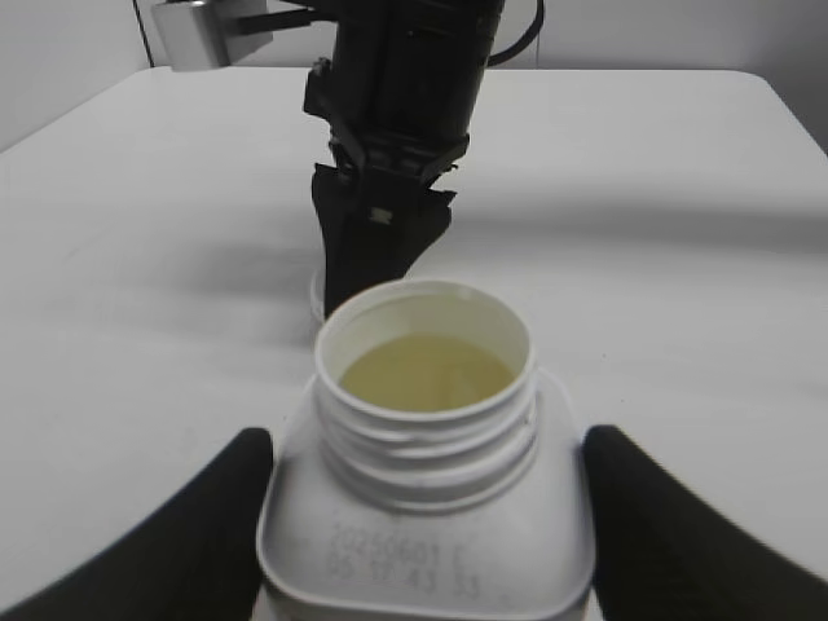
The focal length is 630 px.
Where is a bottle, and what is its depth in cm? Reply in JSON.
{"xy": [446, 514], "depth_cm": 9.2}
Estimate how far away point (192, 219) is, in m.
0.381
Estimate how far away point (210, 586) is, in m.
0.088
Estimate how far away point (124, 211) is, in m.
0.393
